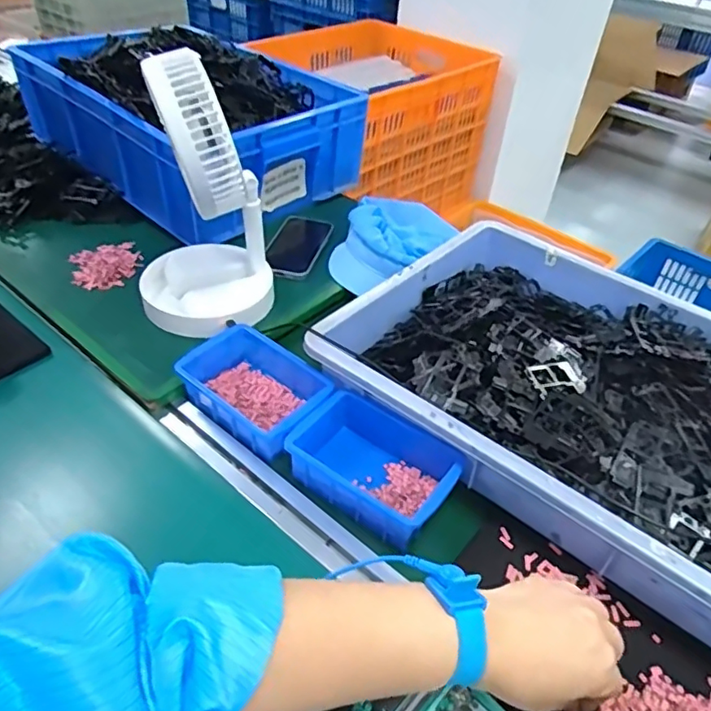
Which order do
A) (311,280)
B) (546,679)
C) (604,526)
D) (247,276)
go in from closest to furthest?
(546,679), (604,526), (247,276), (311,280)

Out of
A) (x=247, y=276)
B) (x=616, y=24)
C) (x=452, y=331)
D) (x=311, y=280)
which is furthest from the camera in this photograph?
(x=616, y=24)

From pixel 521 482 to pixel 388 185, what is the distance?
984 mm

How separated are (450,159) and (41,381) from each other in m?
1.12

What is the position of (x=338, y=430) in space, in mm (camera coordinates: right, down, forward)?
(-17, 77, 596)

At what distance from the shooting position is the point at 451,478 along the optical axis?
19.84 inches

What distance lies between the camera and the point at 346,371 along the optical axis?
580mm

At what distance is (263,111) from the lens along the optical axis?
2.551 ft

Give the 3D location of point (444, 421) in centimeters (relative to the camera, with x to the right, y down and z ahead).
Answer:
(7.8, 5.8, 51.0)

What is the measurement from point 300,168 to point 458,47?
0.88 meters

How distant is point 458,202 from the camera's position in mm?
1555

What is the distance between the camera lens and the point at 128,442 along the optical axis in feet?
2.35

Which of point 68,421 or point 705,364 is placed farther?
point 68,421

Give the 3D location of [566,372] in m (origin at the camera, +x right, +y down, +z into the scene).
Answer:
(0.217, 0.017, 0.596)

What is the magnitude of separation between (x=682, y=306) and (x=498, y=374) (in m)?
0.26

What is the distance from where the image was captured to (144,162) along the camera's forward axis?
2.520 feet

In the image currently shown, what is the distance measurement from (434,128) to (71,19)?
1.51m

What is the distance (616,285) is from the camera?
0.70m

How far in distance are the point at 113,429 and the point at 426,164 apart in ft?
3.26

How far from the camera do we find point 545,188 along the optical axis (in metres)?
1.95

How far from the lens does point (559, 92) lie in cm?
171.2

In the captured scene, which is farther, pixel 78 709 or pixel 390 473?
pixel 390 473

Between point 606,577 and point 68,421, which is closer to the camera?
point 606,577
